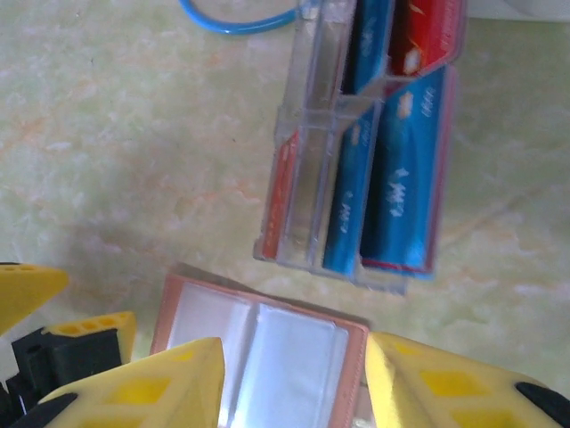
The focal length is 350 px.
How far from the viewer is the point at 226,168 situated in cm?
28.8

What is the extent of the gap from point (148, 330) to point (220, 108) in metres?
0.196

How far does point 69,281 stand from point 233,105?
21.7 centimetres

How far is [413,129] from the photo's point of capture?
0.505 feet

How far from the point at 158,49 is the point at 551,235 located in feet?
1.152

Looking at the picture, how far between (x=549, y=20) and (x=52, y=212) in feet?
1.420

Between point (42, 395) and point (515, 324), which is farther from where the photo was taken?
point (515, 324)

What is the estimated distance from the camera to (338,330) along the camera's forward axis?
0.808ft

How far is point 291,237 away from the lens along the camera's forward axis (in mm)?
264

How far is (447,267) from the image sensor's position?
0.235 m

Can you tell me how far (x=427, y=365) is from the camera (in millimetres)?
71

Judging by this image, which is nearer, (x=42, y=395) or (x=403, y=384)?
(x=403, y=384)

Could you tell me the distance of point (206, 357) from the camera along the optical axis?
7.8 cm

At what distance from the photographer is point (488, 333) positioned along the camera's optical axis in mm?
224

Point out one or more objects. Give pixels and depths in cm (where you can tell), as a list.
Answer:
- clear plastic tray [307,192]
- blue cards [401,178]: 15.6 cm

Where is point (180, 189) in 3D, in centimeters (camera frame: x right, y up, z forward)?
(-9.2, 2.1, 29.7)

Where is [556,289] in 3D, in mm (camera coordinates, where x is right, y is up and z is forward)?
(171, -47, 218)

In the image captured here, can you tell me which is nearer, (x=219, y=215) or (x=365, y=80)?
(x=365, y=80)
